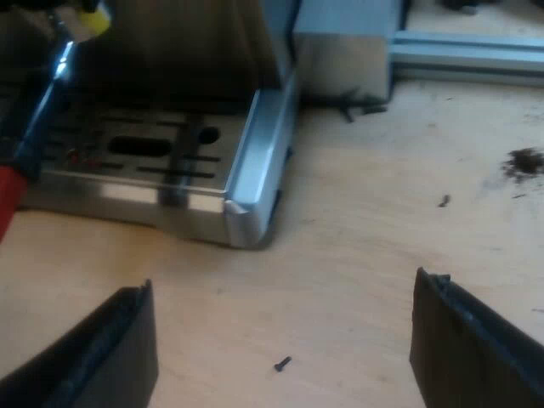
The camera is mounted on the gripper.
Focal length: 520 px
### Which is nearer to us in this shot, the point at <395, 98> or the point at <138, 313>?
the point at <138, 313>

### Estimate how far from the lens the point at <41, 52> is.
18.5 inches

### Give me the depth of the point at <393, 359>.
14.1 inches

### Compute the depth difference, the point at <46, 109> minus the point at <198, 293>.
-3.4 inches

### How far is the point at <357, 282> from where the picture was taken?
15.5 inches

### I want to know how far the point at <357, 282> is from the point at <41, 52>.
13.6 inches

